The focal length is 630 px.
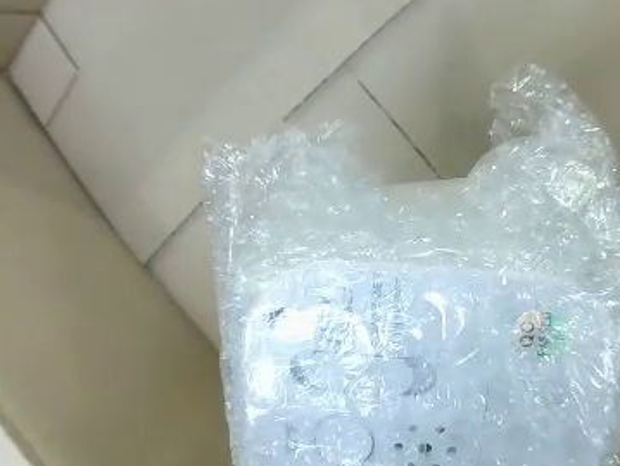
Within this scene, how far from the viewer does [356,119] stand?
0.215 m

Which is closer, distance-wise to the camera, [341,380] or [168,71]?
[341,380]

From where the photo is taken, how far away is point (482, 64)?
0.634ft

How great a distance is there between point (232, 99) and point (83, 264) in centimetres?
8.9

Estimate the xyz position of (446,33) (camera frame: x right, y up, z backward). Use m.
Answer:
(0.043, 0.066, -0.195)

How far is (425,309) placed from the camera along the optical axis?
4.35 inches

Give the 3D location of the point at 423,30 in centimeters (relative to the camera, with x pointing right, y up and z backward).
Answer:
(3.6, 6.7, -19.8)

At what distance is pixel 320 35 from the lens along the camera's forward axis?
212mm

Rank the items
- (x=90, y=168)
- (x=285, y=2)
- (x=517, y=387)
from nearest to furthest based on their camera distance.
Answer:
(x=517, y=387) → (x=285, y=2) → (x=90, y=168)

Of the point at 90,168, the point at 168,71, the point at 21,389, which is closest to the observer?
the point at 21,389

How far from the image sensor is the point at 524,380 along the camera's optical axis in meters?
0.109

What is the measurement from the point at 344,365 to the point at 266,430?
0.021 m

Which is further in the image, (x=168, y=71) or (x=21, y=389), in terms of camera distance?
(x=168, y=71)

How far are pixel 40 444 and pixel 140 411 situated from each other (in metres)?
0.044

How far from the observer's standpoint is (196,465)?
22.1cm

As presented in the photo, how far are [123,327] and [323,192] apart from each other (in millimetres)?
145

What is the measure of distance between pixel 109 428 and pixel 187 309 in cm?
7.2

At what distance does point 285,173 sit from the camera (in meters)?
0.129

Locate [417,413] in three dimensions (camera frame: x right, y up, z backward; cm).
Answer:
(2.0, -3.4, -11.2)

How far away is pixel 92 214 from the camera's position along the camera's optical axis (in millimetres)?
265

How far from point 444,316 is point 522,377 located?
0.019m

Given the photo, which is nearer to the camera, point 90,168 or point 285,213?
point 285,213

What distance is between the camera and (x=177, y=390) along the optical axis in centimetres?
23.7
